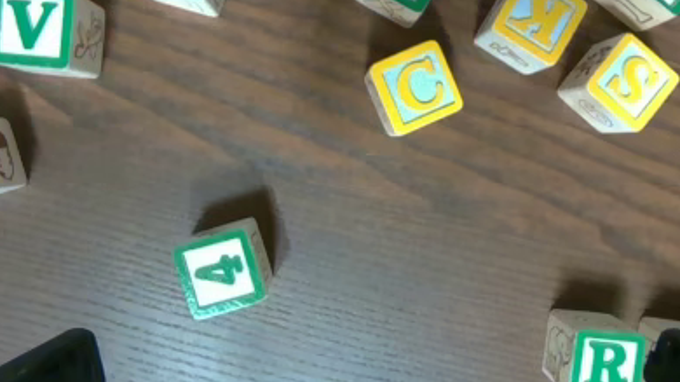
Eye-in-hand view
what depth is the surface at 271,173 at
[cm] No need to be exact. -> Around 25cm
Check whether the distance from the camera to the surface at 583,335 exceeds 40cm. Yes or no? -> No
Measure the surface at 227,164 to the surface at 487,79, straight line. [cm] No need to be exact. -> Around 12cm
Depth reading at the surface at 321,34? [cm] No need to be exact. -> Around 25cm
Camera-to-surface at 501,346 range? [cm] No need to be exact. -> Around 26cm
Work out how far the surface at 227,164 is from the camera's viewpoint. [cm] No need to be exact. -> Around 25cm
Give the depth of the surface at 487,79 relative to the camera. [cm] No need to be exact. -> Around 25cm
